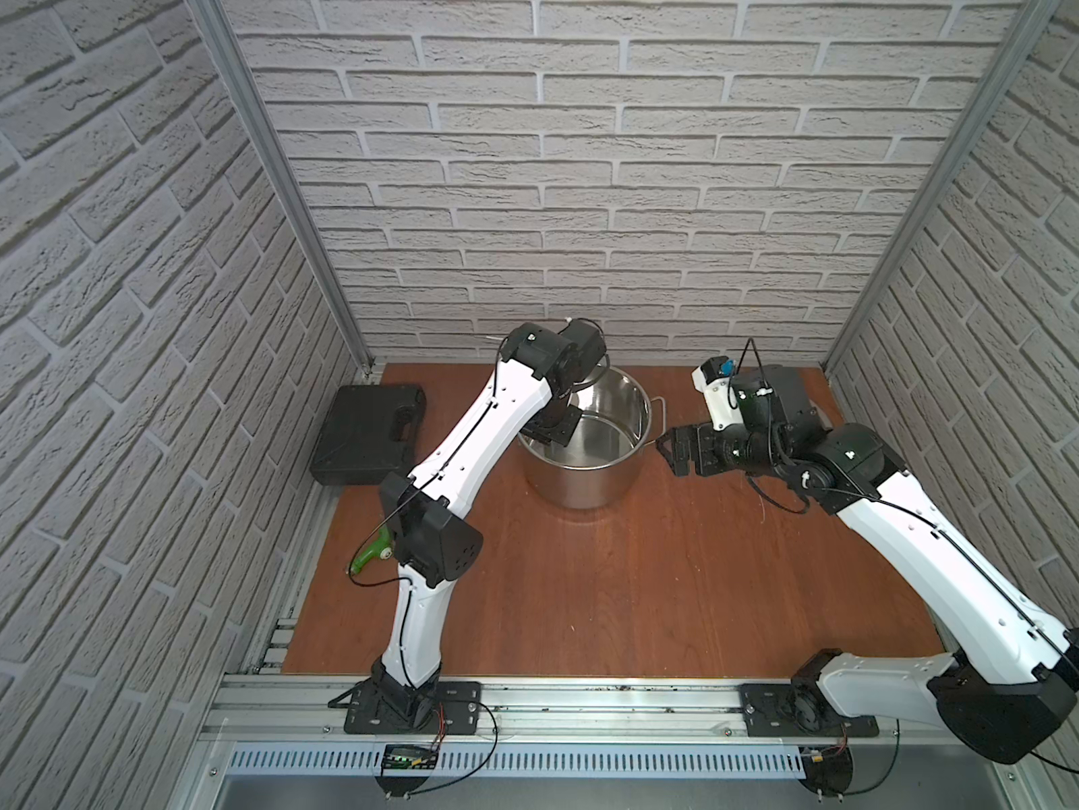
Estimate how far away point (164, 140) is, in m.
0.642
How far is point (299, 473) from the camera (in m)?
0.992
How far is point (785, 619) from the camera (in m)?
0.852
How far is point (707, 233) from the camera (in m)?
0.997
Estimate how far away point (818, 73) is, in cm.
78.0
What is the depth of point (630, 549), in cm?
92.6
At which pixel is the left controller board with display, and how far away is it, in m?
(394, 755), 0.735 m
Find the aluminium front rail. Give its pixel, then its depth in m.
(515, 711), 0.770 m
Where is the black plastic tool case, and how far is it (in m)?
(369, 437), 1.012 m
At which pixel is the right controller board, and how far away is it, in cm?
(829, 769), 71.1 cm
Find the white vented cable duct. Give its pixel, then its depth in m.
(240, 762), 0.711 m
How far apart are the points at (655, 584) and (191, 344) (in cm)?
82.6
